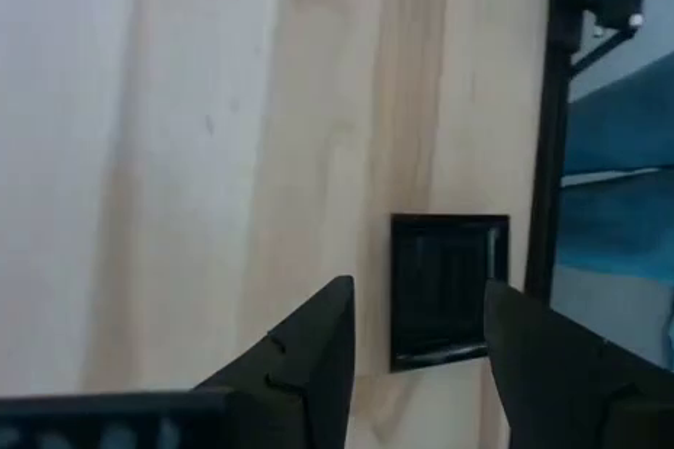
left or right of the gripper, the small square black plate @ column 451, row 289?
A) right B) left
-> A
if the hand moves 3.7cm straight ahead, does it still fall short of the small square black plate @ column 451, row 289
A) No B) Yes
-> B
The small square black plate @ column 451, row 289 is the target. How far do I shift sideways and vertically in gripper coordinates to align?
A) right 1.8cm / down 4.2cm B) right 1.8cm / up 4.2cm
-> A
